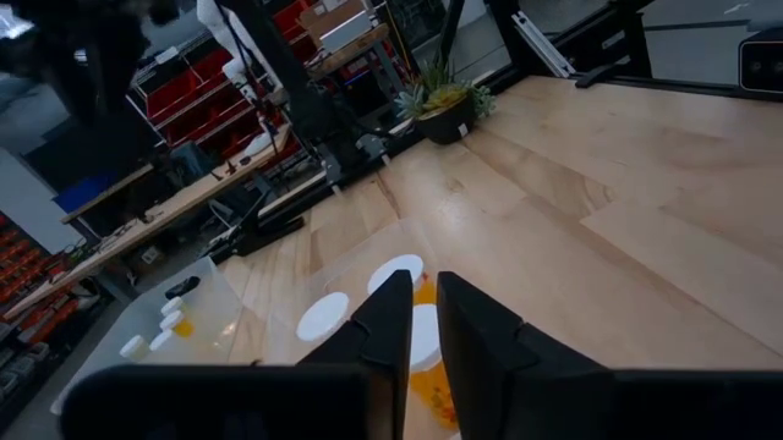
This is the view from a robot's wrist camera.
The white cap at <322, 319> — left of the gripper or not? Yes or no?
Yes

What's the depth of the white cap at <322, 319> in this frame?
About 11.3 inches

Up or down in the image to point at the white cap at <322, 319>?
Down

